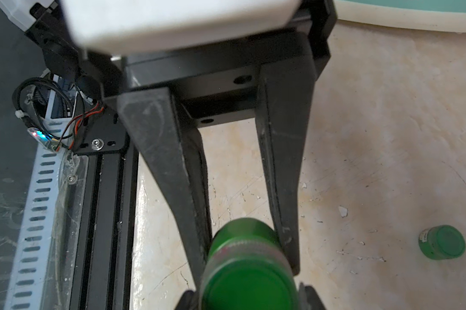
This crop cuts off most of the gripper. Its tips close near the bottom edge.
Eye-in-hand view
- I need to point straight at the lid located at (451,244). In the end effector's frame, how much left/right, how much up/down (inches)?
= right 8.9, down 5.7
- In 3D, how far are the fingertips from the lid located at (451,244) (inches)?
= 12.6
